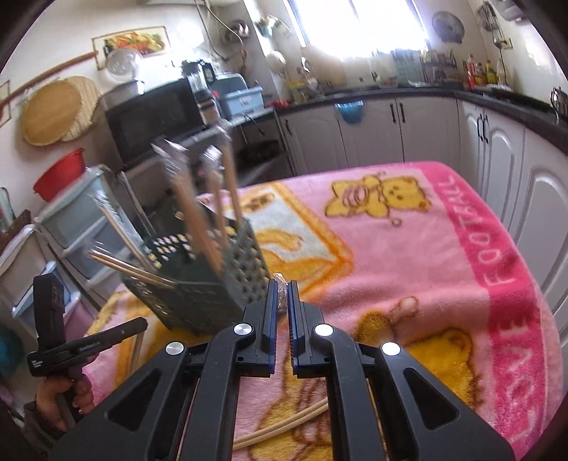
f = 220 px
Measured from the camera, the dark perforated utensil caddy at pixel 217,287 is 166 millimetres away.
From the viewpoint of this photo, the microwave at pixel 149,117 is 661 millimetres away.
The picture puts pixel 440,349 at a depth of 145 millimetres.
The actual distance between the dark perforated utensil caddy at pixel 217,287 and pixel 439,166 is close to 556 millimetres.
Pixel 334,191 is at a depth of 462 millimetres.
The additional distance from the camera to pixel 439,166, beyond pixel 423,350, is 269 millimetres.
The range from the camera to pixel 306,138 is 1461 millimetres.
The distance between the lens and pixel 221,75 is 1174 millimetres.
